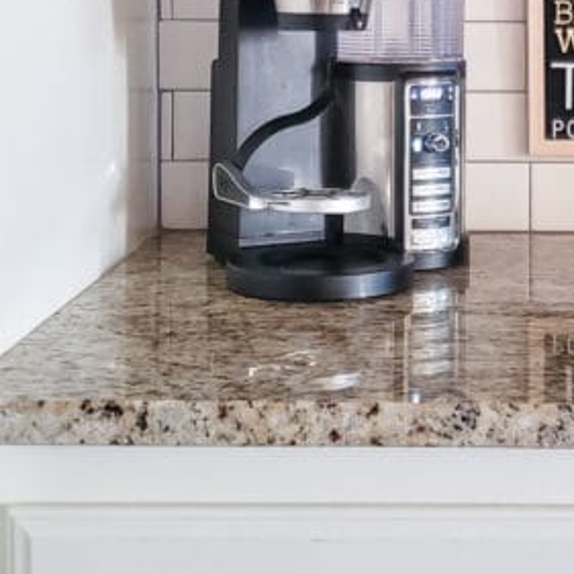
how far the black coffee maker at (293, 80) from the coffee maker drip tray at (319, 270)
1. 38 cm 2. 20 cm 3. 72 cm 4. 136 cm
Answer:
2. 20 cm
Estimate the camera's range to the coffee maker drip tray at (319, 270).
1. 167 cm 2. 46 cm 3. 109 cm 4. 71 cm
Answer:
1. 167 cm
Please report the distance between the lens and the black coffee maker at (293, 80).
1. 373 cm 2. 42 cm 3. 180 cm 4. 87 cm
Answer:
3. 180 cm
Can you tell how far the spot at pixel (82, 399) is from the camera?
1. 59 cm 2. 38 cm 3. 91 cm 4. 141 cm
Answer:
4. 141 cm
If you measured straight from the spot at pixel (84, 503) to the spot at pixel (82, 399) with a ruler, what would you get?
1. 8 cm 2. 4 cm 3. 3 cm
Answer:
1. 8 cm
